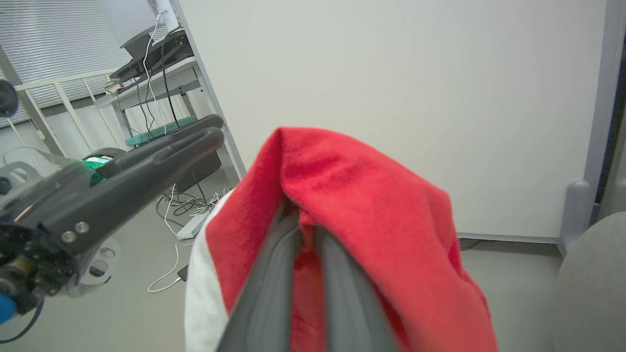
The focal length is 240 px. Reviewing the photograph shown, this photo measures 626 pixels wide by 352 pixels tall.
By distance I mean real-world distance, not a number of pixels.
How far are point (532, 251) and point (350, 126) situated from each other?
2.063ft

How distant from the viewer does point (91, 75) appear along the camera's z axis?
2.100 m

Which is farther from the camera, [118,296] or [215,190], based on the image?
[215,190]

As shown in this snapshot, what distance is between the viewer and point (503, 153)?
1.787 ft

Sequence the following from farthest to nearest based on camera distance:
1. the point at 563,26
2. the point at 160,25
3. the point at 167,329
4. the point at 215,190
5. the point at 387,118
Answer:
1. the point at 215,190
2. the point at 160,25
3. the point at 167,329
4. the point at 387,118
5. the point at 563,26

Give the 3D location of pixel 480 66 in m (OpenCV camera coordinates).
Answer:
(0.358, -0.226, 0.488)

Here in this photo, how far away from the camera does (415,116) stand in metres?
0.593

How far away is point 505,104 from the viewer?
500 millimetres

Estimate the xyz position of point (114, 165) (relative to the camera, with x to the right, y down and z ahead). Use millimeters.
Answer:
(-122, -6, 146)

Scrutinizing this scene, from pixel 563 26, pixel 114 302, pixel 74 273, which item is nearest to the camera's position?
pixel 74 273

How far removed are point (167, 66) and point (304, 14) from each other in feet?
2.286

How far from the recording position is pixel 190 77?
1.031m

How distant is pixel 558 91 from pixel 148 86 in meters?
1.349

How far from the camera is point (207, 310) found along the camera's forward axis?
83mm

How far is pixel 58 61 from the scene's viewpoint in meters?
1.844

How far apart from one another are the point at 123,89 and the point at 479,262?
1.627m

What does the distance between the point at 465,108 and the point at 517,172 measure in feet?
0.658

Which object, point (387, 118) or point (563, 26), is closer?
point (563, 26)

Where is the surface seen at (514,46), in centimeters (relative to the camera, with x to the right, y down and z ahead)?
(40.1, -25.1, 44.9)

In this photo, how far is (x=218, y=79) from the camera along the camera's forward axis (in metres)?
0.812

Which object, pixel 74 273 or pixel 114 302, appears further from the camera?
pixel 114 302

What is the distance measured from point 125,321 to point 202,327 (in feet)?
3.577

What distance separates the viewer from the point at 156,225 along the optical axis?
59.07 inches
